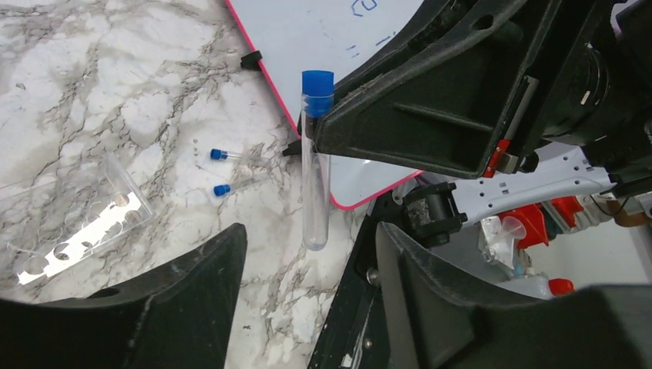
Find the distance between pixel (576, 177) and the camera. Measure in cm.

42.1cm

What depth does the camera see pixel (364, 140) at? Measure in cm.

13.9cm

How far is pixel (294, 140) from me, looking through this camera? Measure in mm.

529mm

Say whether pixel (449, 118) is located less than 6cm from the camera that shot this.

no

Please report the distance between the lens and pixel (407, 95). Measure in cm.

13.8cm

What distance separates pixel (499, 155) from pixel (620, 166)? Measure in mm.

148mm

